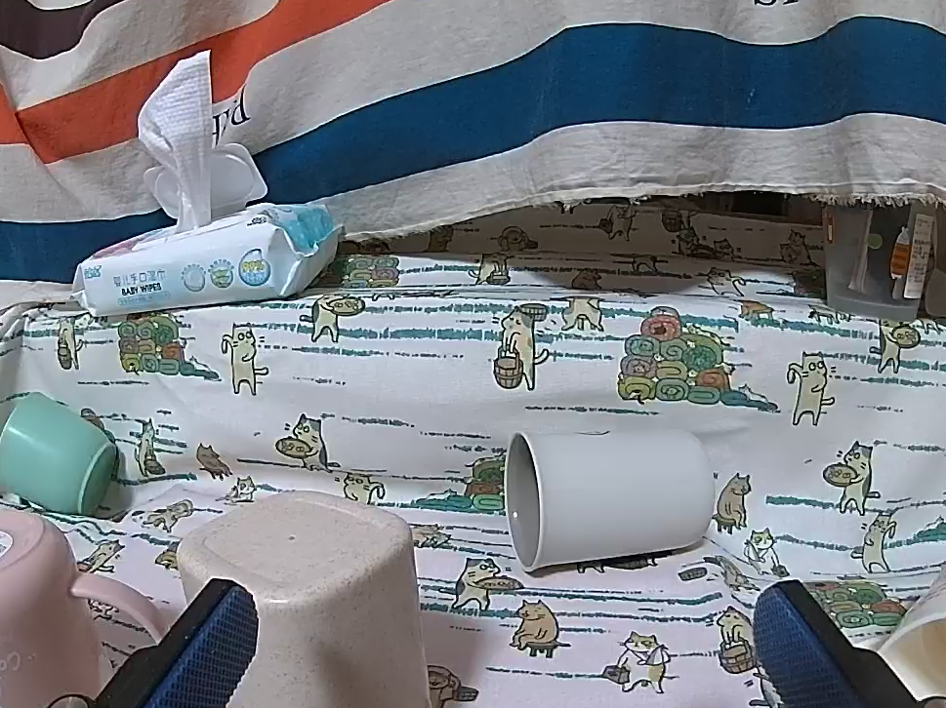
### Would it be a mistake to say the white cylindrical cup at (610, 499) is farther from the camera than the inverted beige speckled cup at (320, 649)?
No.

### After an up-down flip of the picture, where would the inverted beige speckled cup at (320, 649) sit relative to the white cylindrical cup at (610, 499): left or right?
Left.

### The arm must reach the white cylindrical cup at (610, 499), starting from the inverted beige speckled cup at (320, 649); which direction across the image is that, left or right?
Right.

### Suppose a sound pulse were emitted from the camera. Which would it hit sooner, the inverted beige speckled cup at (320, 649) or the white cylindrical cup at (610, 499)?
The inverted beige speckled cup.

